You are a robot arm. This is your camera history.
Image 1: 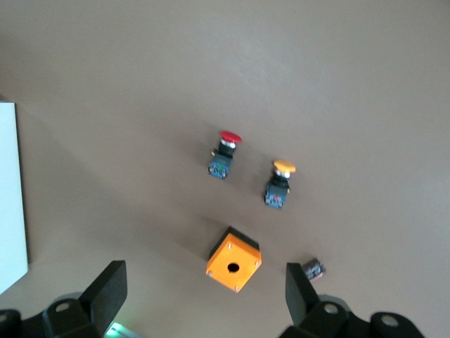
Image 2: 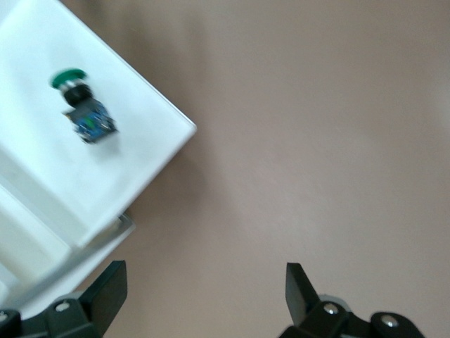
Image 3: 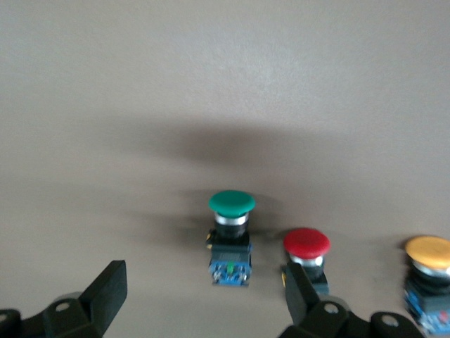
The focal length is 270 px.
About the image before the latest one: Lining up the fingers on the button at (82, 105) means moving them 14.8 cm left and 11.4 cm up.
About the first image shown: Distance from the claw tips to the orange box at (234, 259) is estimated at 32.9 cm.
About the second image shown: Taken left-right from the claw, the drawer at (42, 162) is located 22.1 cm left.
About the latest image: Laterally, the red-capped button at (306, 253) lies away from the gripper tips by 7.7 cm right.
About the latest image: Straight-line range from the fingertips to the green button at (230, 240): 6.7 cm.
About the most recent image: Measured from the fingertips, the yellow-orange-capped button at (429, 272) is 19.3 cm away.
